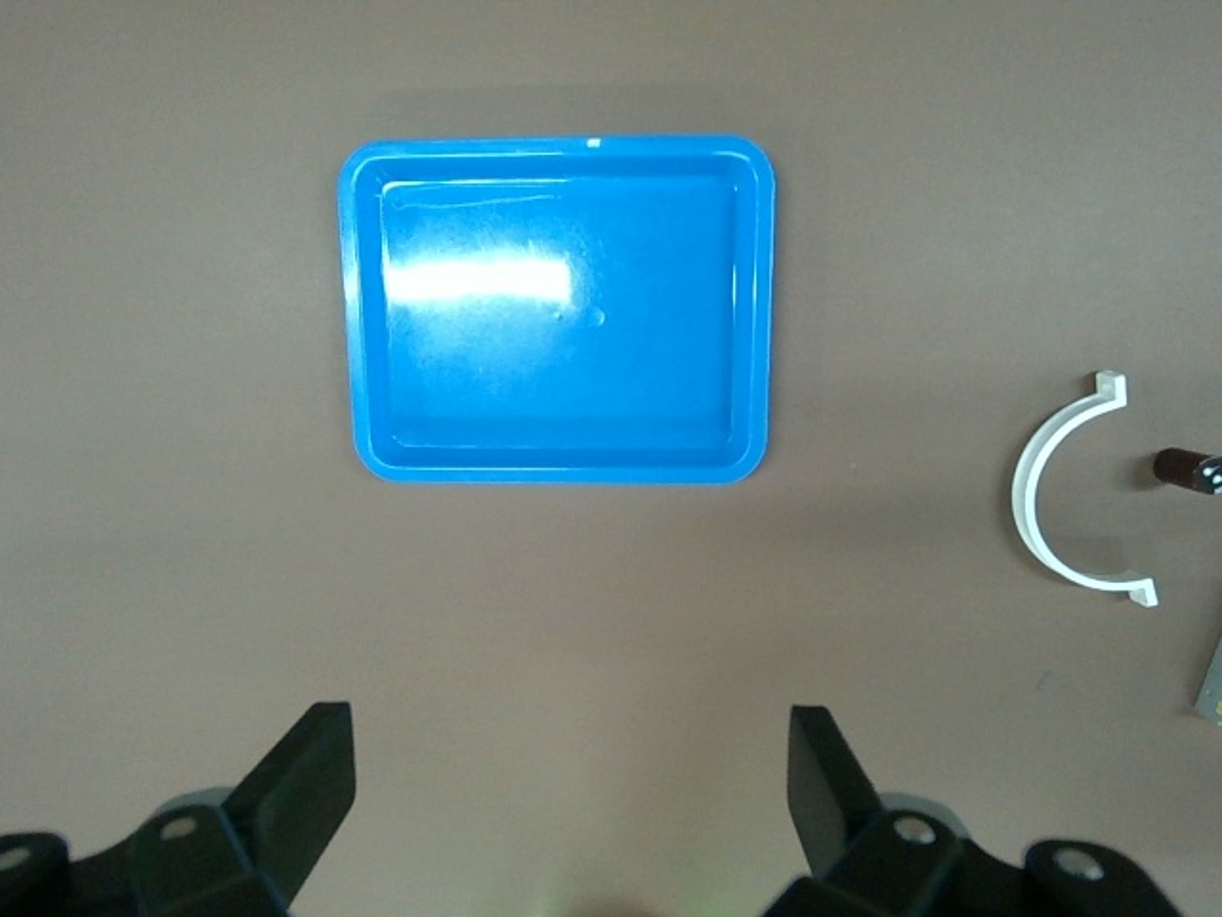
Prompt: With fingers that open to 700 mm, is the blue tray near column 562, row 297 too wide for the gripper to close around it? Answer yes or no.
Response: No

Prompt: Compared with the curved white bracket, which side is the blue tray near column 562, row 297 on in the image, left or right?
Response: Left

